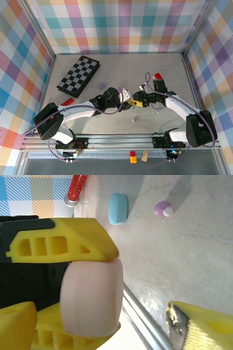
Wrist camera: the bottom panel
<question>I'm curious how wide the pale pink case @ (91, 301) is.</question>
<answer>3.3 cm</answer>
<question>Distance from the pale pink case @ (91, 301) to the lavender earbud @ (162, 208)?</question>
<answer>18.3 cm</answer>
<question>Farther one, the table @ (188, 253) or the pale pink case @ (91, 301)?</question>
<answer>the table</answer>
